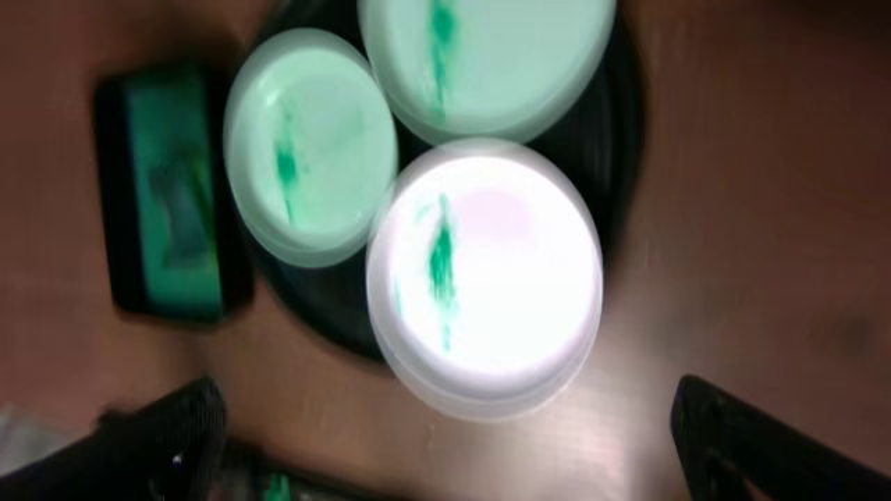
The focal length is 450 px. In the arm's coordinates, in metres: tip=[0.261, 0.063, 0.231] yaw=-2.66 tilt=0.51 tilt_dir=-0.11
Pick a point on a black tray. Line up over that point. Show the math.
Black tray: at (592, 144)
Spot straight below the gripper: (585, 258)
Gap right in the image ≈ -0.002 m
Gap up in the image ≈ 0.072 m
Image right, in the arm's axes = (cos(yaw), sin(yaw)) = (cos(-2.66), sin(-2.66)) = (-0.886, -0.463)
Image up, in the arm's axes = (-sin(yaw), cos(yaw)) = (0.463, -0.886)
Move = gap right · image right + gap up · image up = -0.002 · (-0.886, -0.463) + 0.072 · (0.463, -0.886) = (0.035, -0.063) m
New position = tip + move = (0.261, 0.063) + (0.035, -0.063) = (0.296, 0.000) m
Length of the move = √(0.035² + (-0.063)²) = 0.072 m
Lined up already (within 0.02 m)? 0.072 ≥ 0.02, so no
